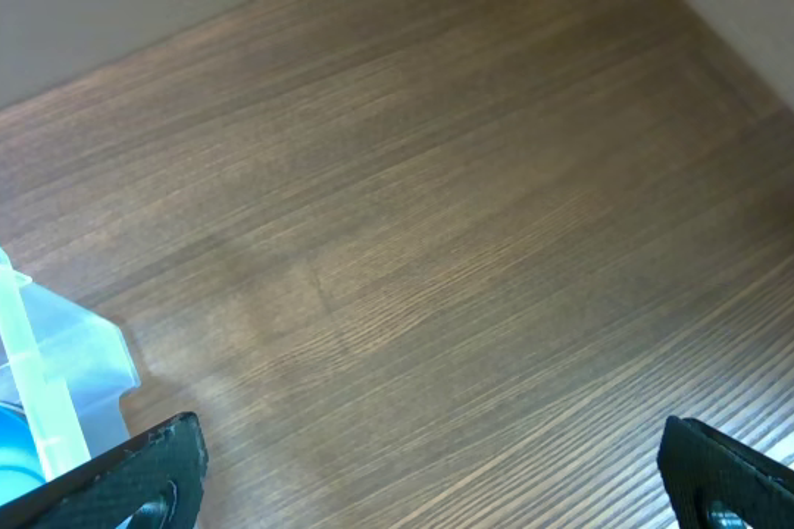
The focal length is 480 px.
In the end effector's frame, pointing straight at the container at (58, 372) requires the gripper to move down.
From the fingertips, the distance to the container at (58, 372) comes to 295 millimetres.
